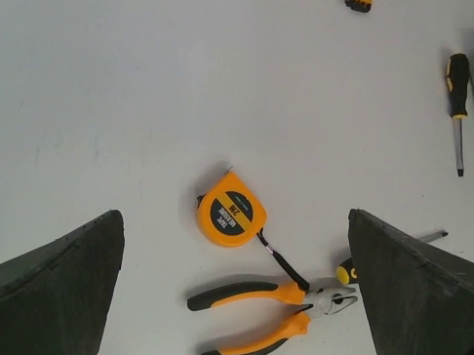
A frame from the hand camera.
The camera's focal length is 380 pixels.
Query: how far is the orange-handled pliers near x=326, y=301 off the gripper centerline, left or right? I need it in cm. Leave out the unit. Use signs: + is right.
Result: 8.4
Query: How far away along the pointing direction is the tape measure near x=230, y=214 from the gripper fingertips? I need it in cm. Leave out the unit.
Result: 11.2
Query: Determine the axial distance between the fingertips and the orange-handled pliers near x=326, y=301. I need it in cm. Leave out the unit.
Result: 5.5
